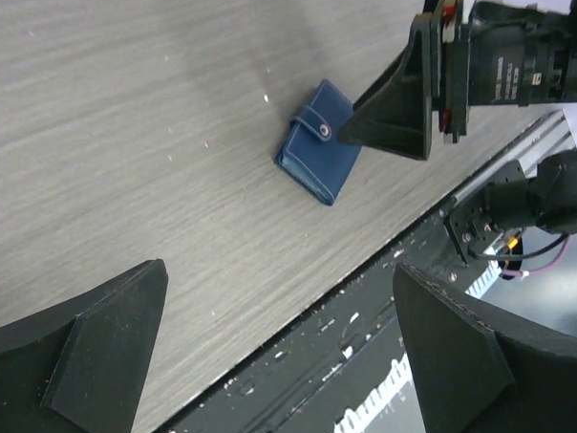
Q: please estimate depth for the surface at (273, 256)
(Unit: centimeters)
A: Estimated at 37.2cm.
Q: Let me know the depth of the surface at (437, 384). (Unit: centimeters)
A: Its depth is about 10.6cm.
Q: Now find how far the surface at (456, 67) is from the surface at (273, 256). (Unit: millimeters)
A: Approximately 208mm.
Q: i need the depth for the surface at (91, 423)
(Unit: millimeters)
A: The camera is 91mm from the surface at (91, 423).
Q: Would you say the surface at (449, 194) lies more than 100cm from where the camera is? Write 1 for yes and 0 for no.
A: 0
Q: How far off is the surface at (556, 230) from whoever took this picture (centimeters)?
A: It's roughly 46.5cm from the lens.
